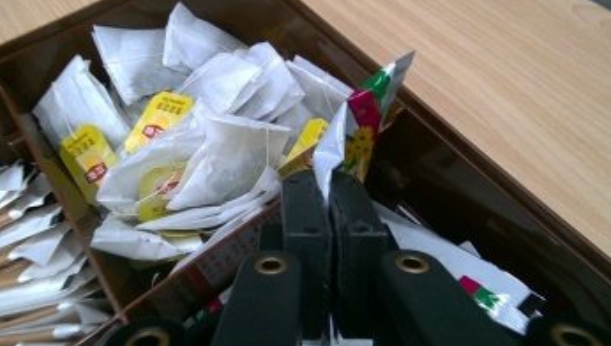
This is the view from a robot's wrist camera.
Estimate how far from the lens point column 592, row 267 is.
122mm.
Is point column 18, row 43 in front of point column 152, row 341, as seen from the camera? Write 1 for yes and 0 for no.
0
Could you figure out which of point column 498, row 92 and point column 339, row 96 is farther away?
Point column 498, row 92.
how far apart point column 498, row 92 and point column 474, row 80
16mm.
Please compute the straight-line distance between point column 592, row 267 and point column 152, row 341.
130mm.
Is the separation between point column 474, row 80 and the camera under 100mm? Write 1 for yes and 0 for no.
0
